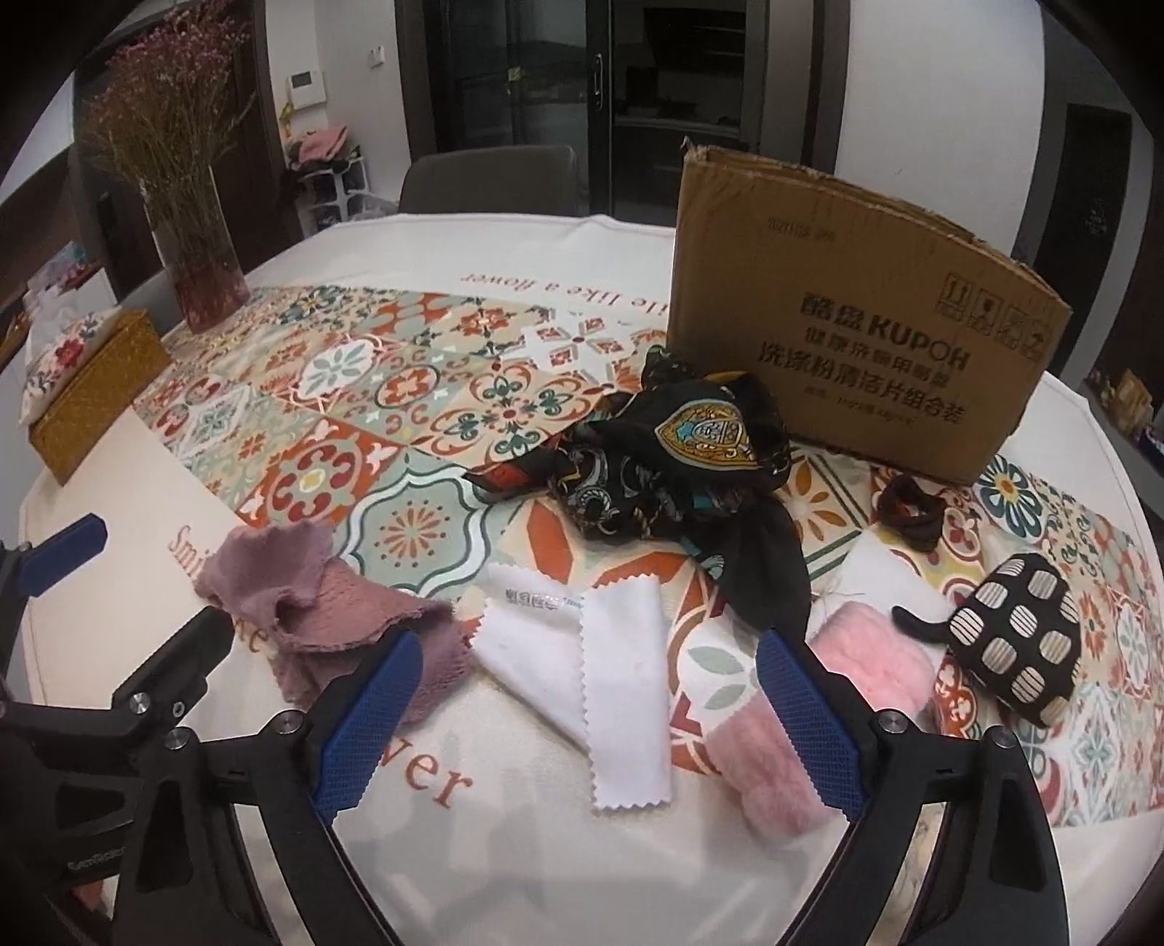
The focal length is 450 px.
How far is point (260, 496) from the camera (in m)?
0.239
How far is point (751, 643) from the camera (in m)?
0.180
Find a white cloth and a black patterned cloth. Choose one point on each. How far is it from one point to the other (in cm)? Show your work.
White cloth: pixel (583, 658), depth ≈ 17.1 cm
Black patterned cloth: pixel (689, 461), depth ≈ 17.5 cm
Gap in the image plane ≈ 8.9 cm
Depth gap = 17.5 − 17.1 = 0.4 cm
Distance = √(gap in the image plane² + depth gap²) = √(8.9² + 0.4²) = 8.9 cm
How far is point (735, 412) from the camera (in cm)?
18.4
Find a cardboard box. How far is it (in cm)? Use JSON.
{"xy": [899, 343], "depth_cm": 18.1}
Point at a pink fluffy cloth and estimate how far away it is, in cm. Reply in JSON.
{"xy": [281, 579], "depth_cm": 16.7}
